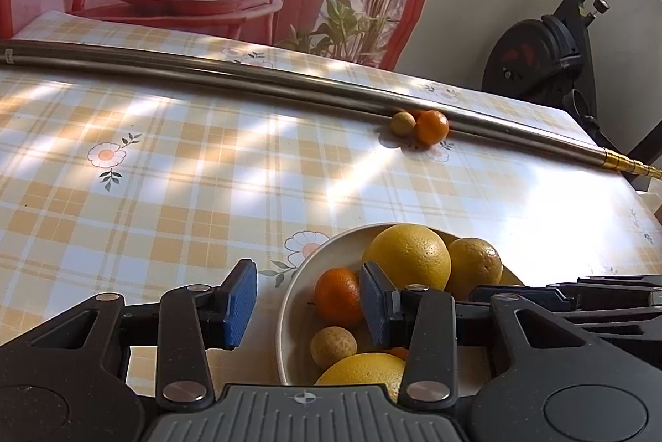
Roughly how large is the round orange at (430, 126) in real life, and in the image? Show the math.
Physical span: about 3.4 cm
Edges: (426, 111), (436, 143)
Apparent span = sqrt((436 - 426)^2 + (143 - 111)^2) = 34 px
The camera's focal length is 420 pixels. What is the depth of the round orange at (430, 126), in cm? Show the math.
Depth = focal length * physical span / apparent span = 420 * 3.4 / 34 = 42.0 cm
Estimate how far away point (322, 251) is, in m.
0.243
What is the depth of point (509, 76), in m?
1.306
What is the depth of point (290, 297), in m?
0.214
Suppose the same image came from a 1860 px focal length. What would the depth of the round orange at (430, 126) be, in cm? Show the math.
Depth = focal length * physical span / apparent span = 1860 * 3.4 / 34 = 186.0 cm
